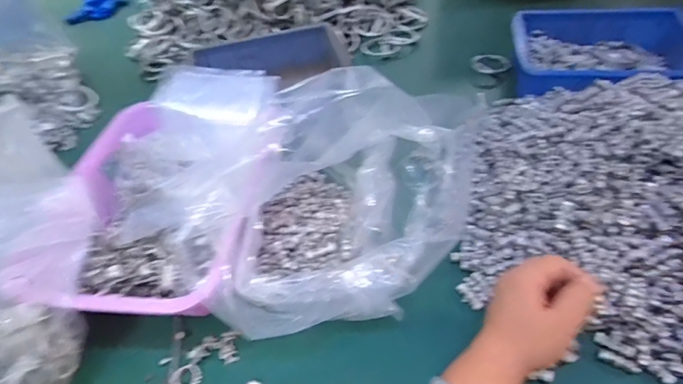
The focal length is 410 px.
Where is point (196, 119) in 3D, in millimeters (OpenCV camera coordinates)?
(-189, -95, 551)

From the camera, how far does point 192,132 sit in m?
0.54

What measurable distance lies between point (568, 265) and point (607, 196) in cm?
12.6

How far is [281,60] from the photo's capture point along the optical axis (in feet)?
2.25

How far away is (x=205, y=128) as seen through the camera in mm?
539

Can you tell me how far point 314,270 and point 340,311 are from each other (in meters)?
0.05

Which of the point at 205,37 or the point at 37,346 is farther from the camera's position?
the point at 205,37

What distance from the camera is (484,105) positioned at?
2.002ft

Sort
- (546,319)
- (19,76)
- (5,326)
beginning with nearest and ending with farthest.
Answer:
(546,319) < (5,326) < (19,76)

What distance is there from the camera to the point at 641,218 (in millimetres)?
394

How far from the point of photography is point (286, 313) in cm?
38.0

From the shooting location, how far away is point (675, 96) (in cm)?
48.0

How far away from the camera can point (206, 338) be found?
0.42 m

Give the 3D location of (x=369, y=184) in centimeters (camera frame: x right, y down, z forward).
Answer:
(3.0, -0.7, 44.0)

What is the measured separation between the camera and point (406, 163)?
48.2cm

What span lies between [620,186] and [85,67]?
1.07 m

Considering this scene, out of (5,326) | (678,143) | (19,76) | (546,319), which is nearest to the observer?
(546,319)

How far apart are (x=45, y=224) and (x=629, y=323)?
1.794 feet

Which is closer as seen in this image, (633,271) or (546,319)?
(546,319)

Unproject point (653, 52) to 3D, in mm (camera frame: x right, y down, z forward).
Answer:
(478, -213, 627)

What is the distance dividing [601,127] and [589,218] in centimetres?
12.4

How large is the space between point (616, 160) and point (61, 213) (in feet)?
1.83

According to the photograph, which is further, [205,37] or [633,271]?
[205,37]
